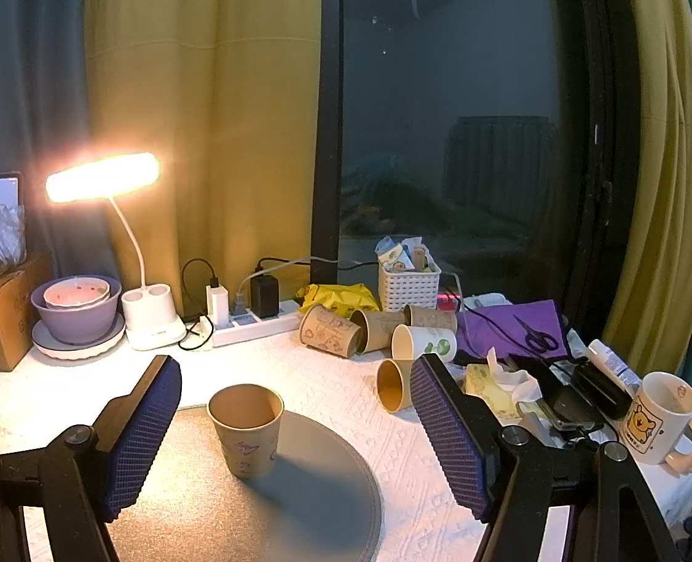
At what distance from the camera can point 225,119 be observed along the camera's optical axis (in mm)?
544

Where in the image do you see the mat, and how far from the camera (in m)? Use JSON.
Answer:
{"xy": [238, 530], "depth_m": 0.283}

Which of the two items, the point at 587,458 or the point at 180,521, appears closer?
the point at 587,458

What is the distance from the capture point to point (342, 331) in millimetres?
578

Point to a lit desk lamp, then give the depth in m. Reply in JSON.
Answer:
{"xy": [104, 178], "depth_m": 0.398}

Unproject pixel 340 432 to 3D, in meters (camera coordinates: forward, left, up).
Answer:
(0.434, 0.003, -0.183)

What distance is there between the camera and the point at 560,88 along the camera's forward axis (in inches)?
37.54

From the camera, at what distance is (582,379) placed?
18.71 inches

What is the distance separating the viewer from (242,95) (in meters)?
0.520

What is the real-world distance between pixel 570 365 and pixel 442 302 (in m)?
0.259

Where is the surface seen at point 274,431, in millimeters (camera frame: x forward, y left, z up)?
(334, 64, -143)

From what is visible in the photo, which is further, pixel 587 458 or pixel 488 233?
pixel 488 233

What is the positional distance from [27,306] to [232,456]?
1.524ft

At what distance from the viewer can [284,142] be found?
0.568m

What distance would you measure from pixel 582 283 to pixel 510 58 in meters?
0.693

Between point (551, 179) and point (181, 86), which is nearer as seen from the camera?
point (181, 86)

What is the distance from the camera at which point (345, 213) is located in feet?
2.583

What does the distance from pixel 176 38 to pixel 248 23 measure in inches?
4.56

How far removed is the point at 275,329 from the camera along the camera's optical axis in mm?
654
